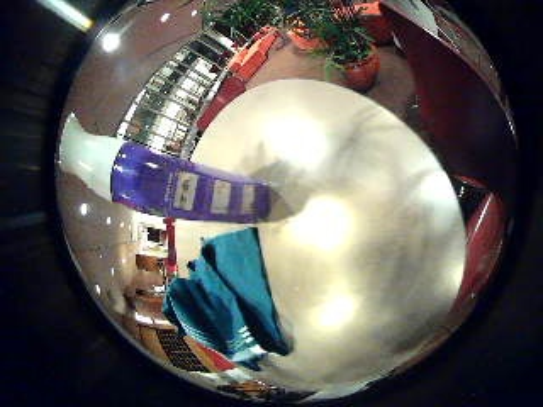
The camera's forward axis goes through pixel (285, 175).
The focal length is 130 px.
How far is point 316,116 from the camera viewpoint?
13.2 centimetres

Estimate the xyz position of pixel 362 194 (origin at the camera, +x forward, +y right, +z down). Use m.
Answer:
(0.085, 0.055, 0.018)

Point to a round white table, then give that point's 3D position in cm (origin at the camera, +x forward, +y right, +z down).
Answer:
(365, 195), at (8.3, 5.6, 1.9)

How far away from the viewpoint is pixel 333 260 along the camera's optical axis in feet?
0.268

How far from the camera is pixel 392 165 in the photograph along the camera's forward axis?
0.076 metres

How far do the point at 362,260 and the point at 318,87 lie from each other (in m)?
0.184

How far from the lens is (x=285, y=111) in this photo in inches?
6.58

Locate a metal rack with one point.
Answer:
[170,102]

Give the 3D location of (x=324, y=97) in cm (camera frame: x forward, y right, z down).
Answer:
(13.1, 4.2, -8.2)

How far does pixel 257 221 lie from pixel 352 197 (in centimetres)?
8.9

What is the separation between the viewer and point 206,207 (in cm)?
7.2

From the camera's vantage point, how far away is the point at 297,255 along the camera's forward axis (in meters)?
0.101

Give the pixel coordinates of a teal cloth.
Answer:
(229, 301)

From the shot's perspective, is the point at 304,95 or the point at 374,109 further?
the point at 304,95

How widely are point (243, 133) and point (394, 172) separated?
9.18 inches

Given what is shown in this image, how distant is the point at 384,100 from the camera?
0.789 metres

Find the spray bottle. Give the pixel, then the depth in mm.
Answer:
(190, 189), 66 mm

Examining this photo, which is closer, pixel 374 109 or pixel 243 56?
pixel 374 109

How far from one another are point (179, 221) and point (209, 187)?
0.663 meters

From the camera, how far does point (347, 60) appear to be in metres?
0.660

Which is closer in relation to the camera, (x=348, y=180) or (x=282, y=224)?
(x=348, y=180)

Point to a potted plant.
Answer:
[352, 51]
